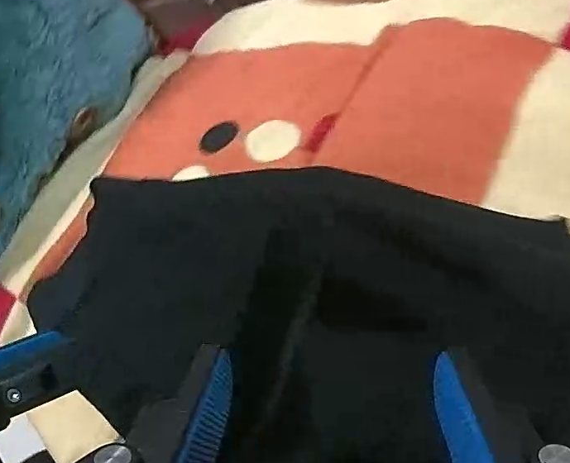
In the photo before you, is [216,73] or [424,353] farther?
[216,73]

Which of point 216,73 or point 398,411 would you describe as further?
point 216,73

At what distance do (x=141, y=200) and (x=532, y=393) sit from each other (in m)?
0.228

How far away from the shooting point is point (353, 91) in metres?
0.280

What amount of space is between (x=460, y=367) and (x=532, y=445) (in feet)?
0.097

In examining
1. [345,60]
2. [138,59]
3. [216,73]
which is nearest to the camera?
[345,60]

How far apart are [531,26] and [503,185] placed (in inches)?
4.31

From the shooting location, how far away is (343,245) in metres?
0.191

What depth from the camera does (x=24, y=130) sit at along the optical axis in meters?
0.386

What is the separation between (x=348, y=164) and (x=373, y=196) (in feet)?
0.182

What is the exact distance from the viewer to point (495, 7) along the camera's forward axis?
0.258 metres

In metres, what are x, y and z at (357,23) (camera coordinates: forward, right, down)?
(0.338, 0.050, -0.148)

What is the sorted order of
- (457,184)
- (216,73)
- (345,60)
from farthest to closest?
(216,73) > (345,60) > (457,184)

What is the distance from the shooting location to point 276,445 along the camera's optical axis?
16.9 cm

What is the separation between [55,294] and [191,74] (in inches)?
8.46

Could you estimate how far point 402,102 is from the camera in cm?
24.6

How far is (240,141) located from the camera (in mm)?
324

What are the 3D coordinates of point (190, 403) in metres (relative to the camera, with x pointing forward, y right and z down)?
(0.096, -0.019, 0.034)

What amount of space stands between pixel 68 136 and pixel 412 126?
300 mm

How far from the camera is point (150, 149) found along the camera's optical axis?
1.240 ft

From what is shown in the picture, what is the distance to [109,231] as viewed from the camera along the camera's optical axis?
301 millimetres

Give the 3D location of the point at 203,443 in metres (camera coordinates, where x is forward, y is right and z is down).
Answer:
(0.092, -0.016, 0.041)

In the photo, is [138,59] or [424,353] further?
[138,59]
